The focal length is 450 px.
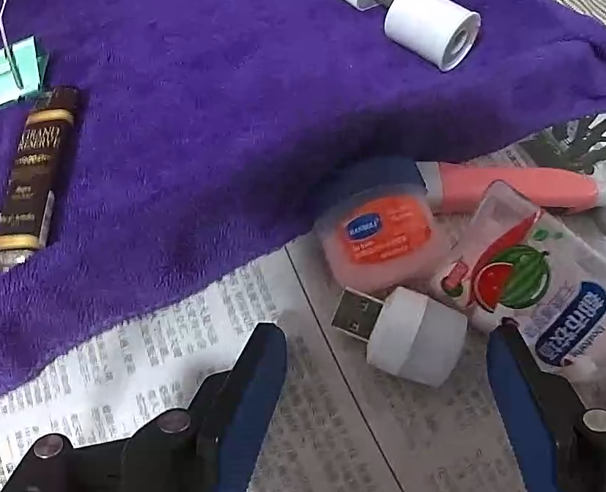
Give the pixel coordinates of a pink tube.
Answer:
[512,187]

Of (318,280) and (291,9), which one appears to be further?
(291,9)

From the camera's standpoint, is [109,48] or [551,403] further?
[109,48]

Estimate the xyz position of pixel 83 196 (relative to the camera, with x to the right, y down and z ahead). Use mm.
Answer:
(-81, -16, 149)

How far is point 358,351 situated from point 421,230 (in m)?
0.039

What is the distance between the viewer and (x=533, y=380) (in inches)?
3.19

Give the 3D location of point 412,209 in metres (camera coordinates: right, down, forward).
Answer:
(0.030, -0.010, 0.121)

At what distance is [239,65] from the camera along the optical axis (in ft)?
0.583

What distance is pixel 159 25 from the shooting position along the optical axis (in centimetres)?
19.2

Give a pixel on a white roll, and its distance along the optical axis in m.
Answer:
[431, 26], 0.158 m

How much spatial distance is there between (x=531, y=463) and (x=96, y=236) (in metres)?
0.109

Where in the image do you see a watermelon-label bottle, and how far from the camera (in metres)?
(556, 297), 0.100 metres

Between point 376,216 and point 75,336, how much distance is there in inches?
3.82

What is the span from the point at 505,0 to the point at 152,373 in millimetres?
206

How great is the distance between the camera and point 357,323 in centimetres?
12.4

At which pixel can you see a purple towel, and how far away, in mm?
(190, 92), 171 mm

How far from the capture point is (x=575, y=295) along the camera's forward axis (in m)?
0.098

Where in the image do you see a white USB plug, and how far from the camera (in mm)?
[402,330], 108 mm

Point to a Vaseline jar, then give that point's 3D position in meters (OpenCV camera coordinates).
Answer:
[380, 235], at (0.021, -0.003, 0.121)

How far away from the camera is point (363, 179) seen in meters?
0.124

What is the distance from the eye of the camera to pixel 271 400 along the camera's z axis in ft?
0.349

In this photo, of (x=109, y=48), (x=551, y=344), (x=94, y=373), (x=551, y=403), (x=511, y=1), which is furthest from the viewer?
(x=109, y=48)

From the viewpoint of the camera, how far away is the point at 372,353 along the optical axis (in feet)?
0.365
